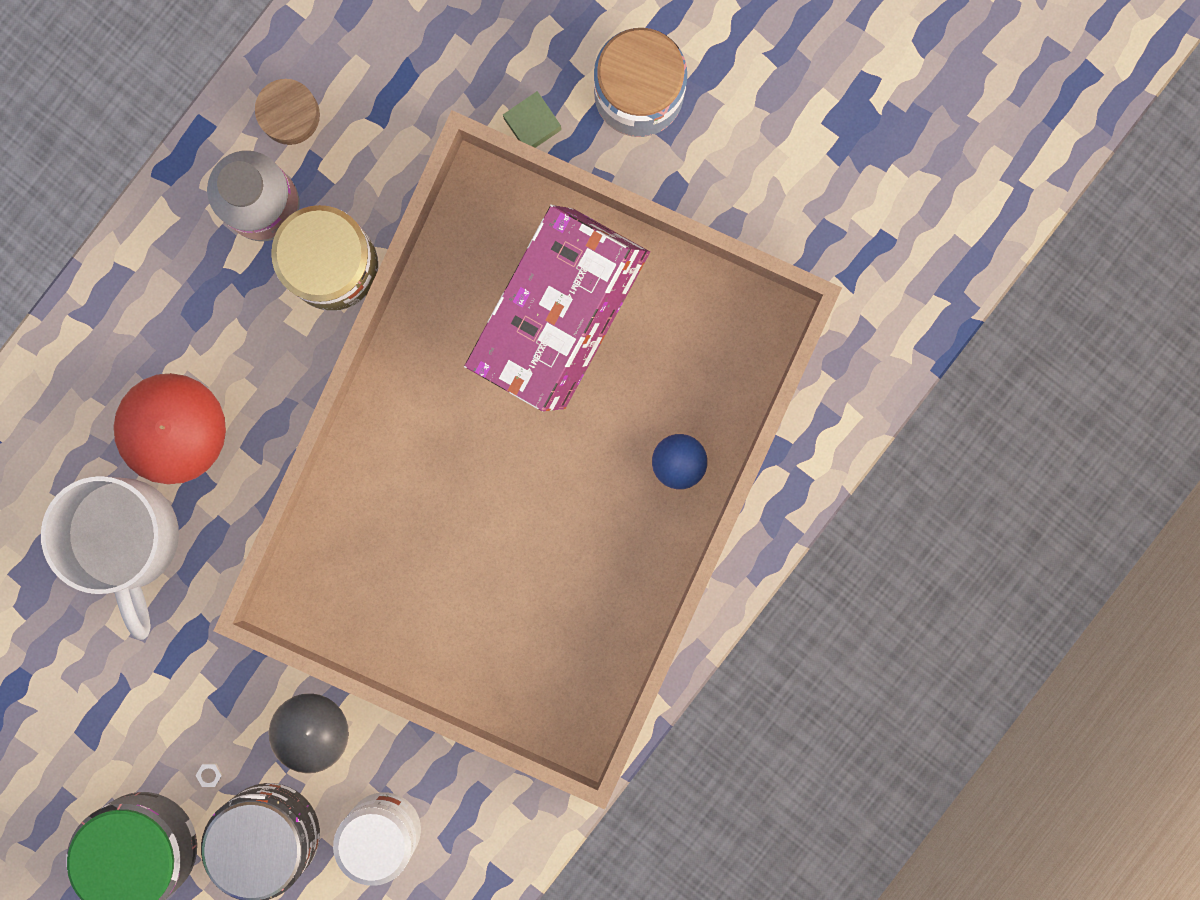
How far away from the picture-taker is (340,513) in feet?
8.005

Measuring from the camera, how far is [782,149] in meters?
2.447

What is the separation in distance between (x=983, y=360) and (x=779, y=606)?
0.317 metres

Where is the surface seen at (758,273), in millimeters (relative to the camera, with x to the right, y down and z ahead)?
(114, -127, 2434)

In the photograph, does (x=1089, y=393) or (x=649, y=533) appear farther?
(x=1089, y=393)

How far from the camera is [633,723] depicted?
2365mm

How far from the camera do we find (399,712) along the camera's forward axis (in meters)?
2.365

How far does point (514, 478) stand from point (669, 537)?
11.9cm

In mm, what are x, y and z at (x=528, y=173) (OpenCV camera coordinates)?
(-51, -199, 2444)

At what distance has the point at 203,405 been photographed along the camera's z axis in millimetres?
2384

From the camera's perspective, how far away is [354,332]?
237.0cm

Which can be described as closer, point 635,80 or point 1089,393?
point 635,80

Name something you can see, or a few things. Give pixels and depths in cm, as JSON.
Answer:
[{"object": "block", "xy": [532, 121], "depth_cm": 241.8}, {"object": "can", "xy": [377, 839], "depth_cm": 230.5}]

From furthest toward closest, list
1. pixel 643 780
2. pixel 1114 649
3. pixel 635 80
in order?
1. pixel 643 780
2. pixel 1114 649
3. pixel 635 80

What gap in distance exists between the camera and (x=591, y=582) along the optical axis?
2439 mm

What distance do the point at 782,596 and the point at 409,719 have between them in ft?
3.436

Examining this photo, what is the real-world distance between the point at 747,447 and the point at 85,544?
0.481m

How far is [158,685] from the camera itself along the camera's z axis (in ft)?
8.008
